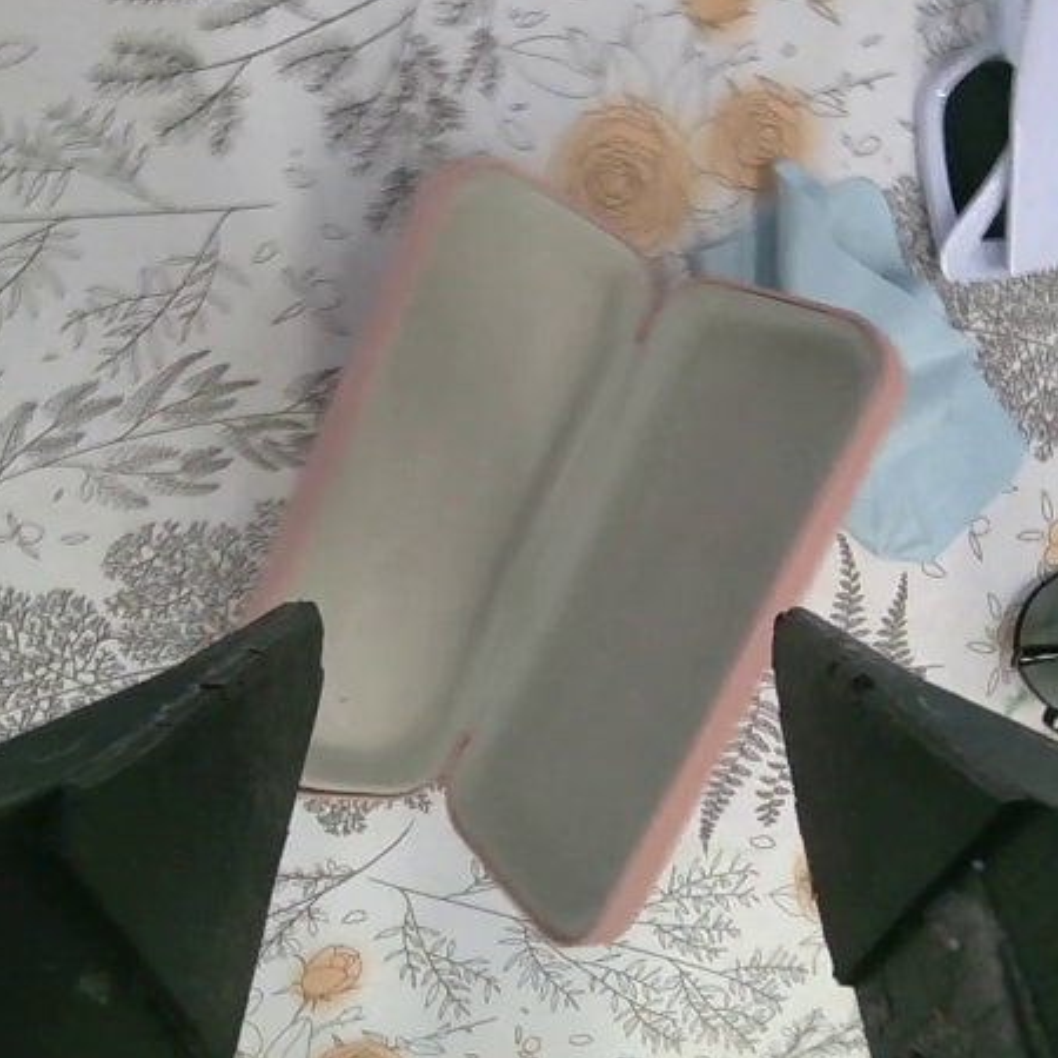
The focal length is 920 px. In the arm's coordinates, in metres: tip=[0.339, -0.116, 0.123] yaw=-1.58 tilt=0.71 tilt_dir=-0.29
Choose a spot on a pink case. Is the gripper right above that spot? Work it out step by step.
Pink case: pixel (577, 614)
Where the gripper would land: (459, 511)
Offset right in the picture ≈ 0.027 m
Offset up in the picture ≈ -0.024 m
Picture right, in the arm's axes = (cos(yaw), sin(yaw)) = (cos(-1.58), sin(-1.58)) = (-0.009, -1.000)
Picture up, in the arm's axes = (-sin(yaw), cos(yaw)) = (1.000, -0.009)
Move = offset right × picture right + offset up × picture up = 0.027 × (-0.009, -1.000) + (-0.024) × (1.000, -0.009) = (-0.024, -0.027) m
Goal = tip + move = (0.339, -0.116) + (-0.024, -0.027) = (0.315, -0.143) m
Length of the move = √((-0.024)² + (-0.027)²) = 0.036 m
Lined up (within 0.02 m)? 0.036 ≥ 0.02, so no
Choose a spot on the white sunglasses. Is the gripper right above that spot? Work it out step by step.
White sunglasses: pixel (986, 132)
Where the gripper would land: (459, 511)
Offset right in the picture ≈ 0.151 m
Offset up in the picture ≈ 0.104 m
Picture right, in the arm's axes = (cos(yaw), sin(yaw)) = (cos(-1.58), sin(-1.58)) = (-0.009, -1.000)
Picture up, in the arm's axes = (-sin(yaw), cos(yaw)) = (1.000, -0.009)
Move = offset right × picture right + offset up × picture up = 0.151 × (-0.009, -1.000) + 0.104 × (1.000, -0.009) = (0.103, -0.152) m
Goal = tip + move = (0.339, -0.116) + (0.103, -0.152) = (0.442, -0.268) m
Length of the move = √(0.103² + (-0.152)²) = 0.184 m
Lined up (within 0.02 m)? 0.184 ≥ 0.02, so no
